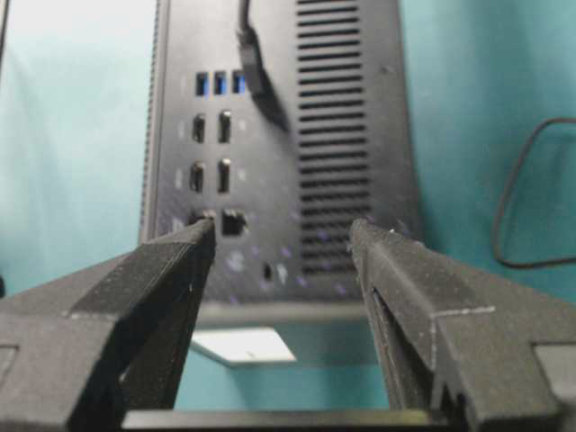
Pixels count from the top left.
[INFO] the surface at 550,220 depth: 42.6 cm
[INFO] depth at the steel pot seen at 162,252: not in view
[INFO] the surface at 194,148 camera distance: 25.6 cm
[INFO] camera range to the ports seen at 225,127: 26.3 cm
